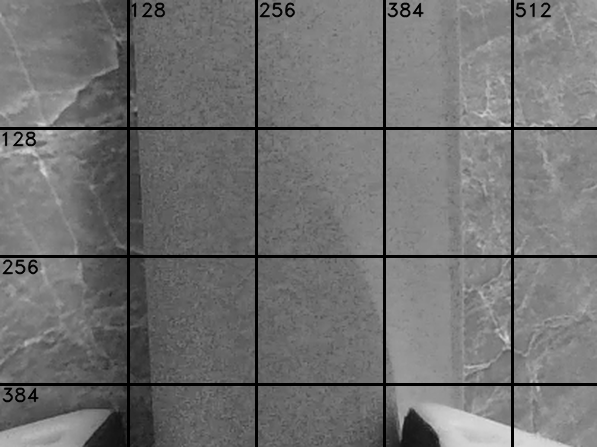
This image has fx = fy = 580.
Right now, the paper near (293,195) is 4.0 centimeters from the gripper tips.
